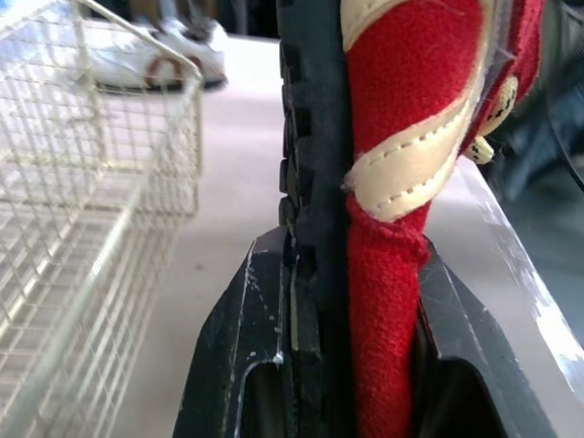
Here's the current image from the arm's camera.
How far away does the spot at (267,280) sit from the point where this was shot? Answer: 6.8 centimeters.
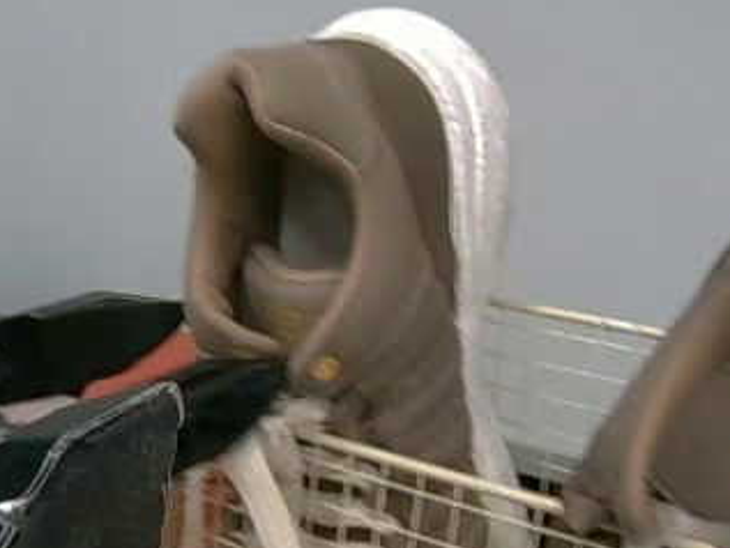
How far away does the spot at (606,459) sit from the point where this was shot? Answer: 20.8 centimeters.
